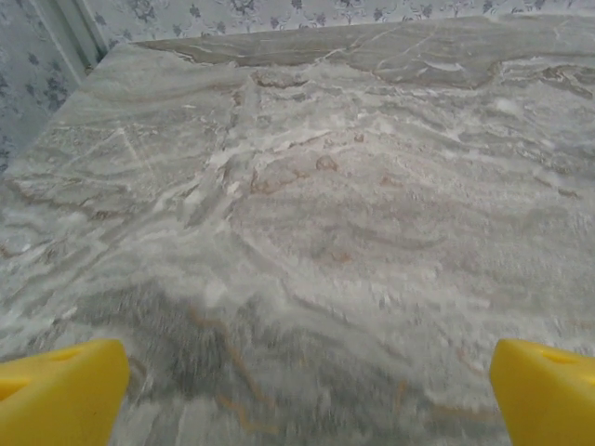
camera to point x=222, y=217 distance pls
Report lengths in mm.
213 mm.
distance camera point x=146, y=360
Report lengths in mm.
160 mm.
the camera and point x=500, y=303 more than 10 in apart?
Nope.
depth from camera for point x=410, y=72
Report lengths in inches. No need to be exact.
12 in.
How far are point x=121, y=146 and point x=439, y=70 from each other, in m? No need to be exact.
0.26 m.
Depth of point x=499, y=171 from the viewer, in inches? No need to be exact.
9 in.
